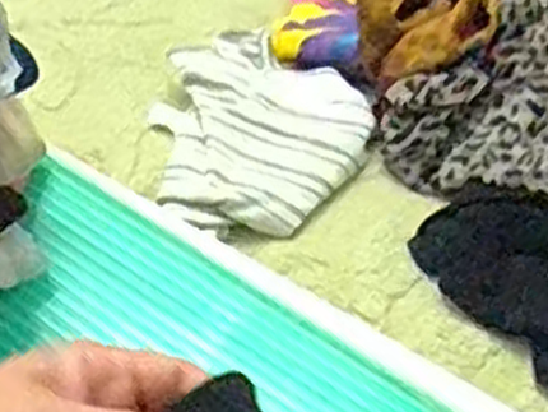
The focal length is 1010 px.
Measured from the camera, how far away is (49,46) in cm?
92.3

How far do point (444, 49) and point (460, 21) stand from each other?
0.027 meters

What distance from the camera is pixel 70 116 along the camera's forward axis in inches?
34.19

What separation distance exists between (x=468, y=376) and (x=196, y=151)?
278 millimetres

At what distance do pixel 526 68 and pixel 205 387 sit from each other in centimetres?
54.9

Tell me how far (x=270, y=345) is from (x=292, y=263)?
0.113 meters

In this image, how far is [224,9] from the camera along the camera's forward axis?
3.295ft

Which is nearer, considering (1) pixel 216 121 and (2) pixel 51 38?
(1) pixel 216 121

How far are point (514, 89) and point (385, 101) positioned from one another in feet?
0.336

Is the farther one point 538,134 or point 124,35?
point 124,35

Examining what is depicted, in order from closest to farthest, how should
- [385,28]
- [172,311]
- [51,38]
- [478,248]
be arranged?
[172,311] < [478,248] < [385,28] < [51,38]

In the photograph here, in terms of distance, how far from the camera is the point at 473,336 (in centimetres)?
73.7

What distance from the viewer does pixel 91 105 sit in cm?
88.6

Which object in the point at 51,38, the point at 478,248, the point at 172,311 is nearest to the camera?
the point at 172,311

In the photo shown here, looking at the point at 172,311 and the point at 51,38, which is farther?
the point at 51,38

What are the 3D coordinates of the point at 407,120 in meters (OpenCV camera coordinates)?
(0.105, -0.067, 0.815)

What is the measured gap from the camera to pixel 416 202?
0.814 meters

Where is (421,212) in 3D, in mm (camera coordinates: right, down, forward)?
(117, 6, 809)

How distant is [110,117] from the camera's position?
0.881 meters

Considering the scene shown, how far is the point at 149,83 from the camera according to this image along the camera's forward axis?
36.10 inches

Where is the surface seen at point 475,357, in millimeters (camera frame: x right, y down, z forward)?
(145, 109, 722)

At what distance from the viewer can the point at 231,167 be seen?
80.6cm

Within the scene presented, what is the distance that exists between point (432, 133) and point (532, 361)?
0.203 meters
